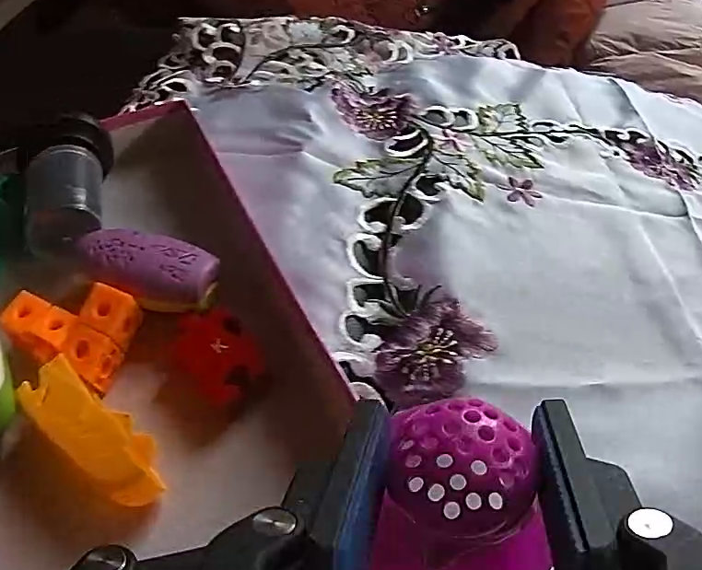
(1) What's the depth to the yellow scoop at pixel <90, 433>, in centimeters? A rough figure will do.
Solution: 18 centimeters
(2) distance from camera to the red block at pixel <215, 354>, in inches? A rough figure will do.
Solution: 9 inches
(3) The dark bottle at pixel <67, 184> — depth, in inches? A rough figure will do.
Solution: 10 inches
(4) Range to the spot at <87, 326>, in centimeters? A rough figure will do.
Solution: 22 centimeters
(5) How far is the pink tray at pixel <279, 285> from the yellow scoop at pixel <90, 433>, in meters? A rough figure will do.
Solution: 0.10 meters
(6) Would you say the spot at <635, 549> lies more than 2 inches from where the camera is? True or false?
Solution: true
